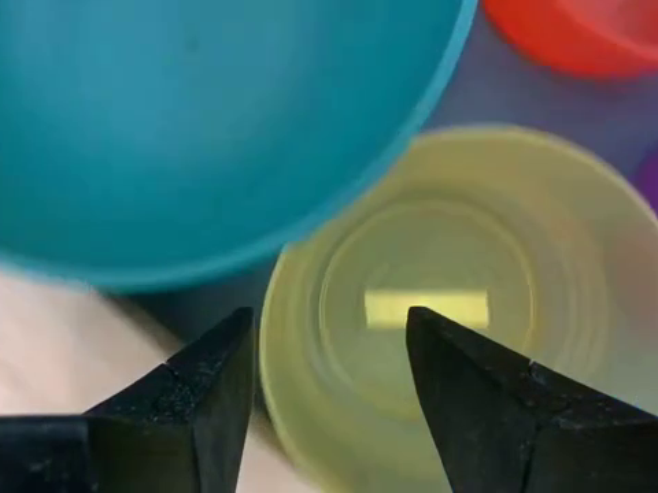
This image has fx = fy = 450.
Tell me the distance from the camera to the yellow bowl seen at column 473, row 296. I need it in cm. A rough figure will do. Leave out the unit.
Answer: 15
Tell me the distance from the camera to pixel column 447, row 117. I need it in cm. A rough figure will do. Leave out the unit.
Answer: 15
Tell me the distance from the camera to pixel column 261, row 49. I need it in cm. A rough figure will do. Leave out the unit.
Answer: 13
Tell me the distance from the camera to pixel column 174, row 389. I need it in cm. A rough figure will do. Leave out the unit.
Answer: 6
